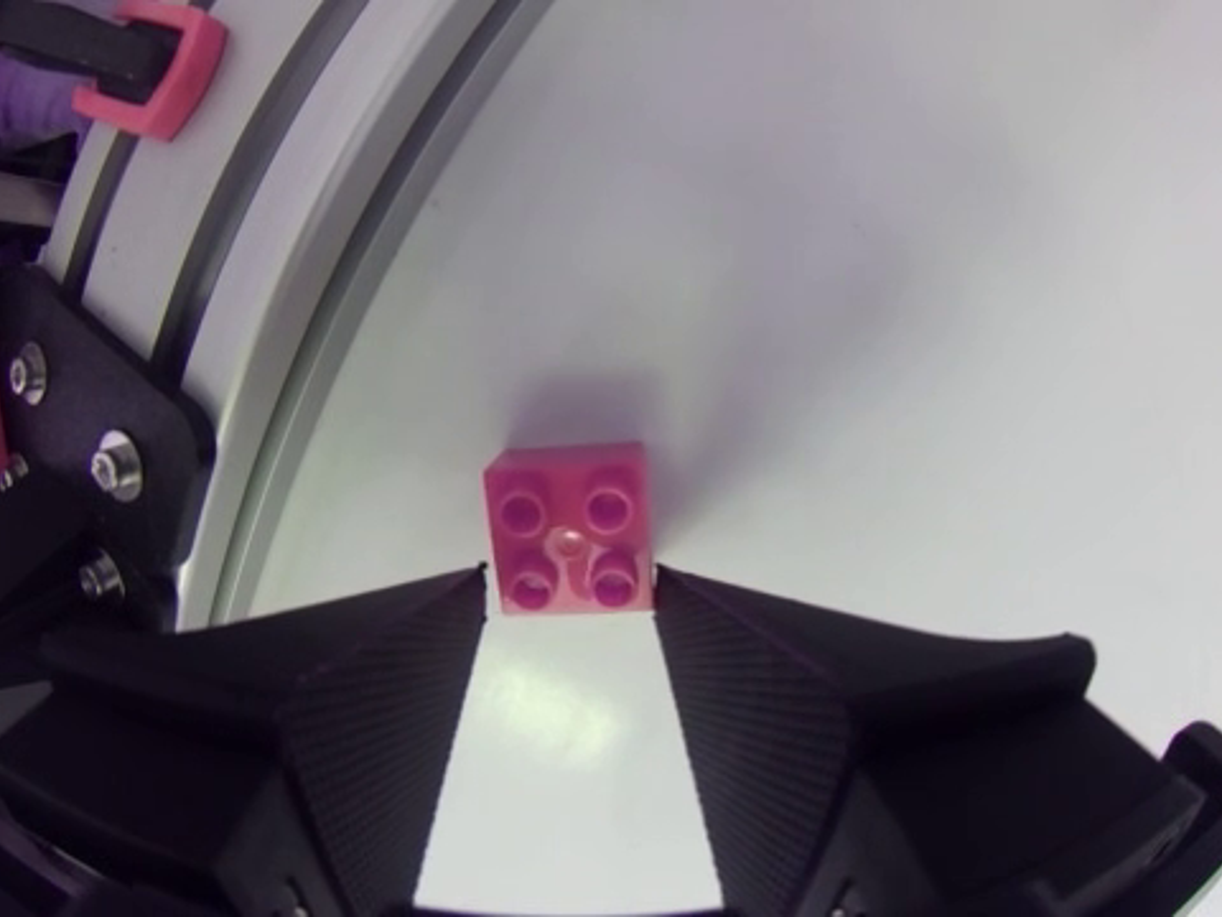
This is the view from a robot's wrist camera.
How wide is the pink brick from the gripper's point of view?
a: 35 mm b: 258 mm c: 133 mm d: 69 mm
a
